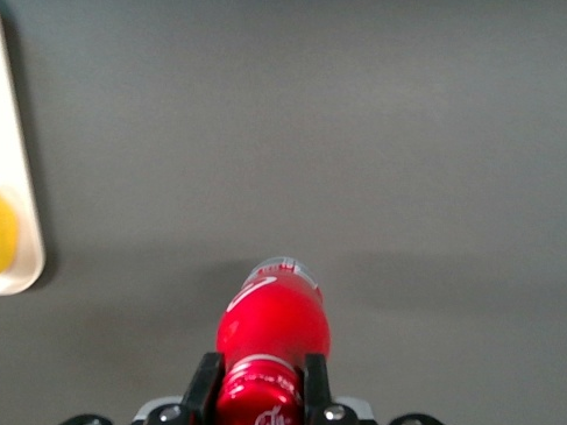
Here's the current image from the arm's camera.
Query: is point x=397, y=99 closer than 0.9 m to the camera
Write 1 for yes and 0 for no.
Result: 1
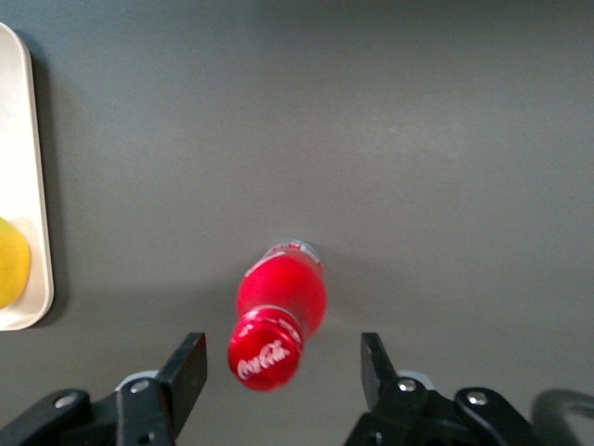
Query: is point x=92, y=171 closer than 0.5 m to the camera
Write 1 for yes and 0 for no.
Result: 1
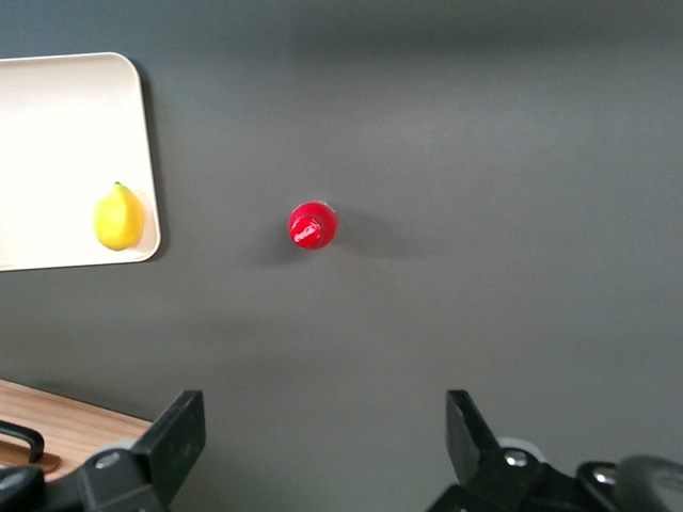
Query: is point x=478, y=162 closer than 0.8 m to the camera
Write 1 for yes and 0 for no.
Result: 1
